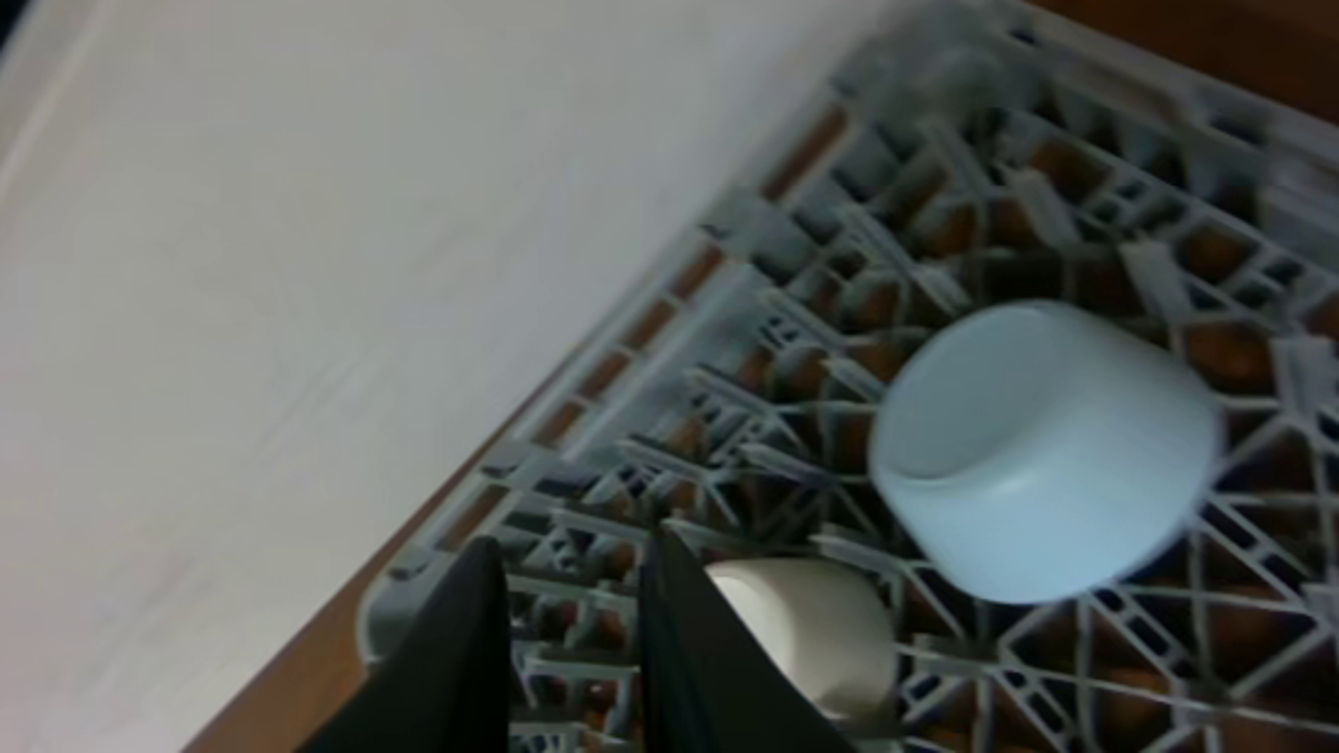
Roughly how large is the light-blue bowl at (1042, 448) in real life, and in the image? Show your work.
Real span ≈ 11.0 cm
Edges: (945, 578), (1129, 334)
Span in pixels = √((1129 − 945)² + (578 − 334)²) = 306 px
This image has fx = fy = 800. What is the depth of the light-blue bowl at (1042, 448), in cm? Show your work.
Distance from the camera = focal length × real span ÷ span in pixels = 800 × 11.0 ÷ 306 = 28.8 cm
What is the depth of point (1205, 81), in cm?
27.4
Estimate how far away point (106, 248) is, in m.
0.410
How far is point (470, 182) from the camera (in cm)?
46.1
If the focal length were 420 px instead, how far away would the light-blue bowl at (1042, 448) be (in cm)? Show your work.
Distance from the camera = focal length × real span ÷ span in pixels = 420 × 11.0 ÷ 306 = 15.1 cm
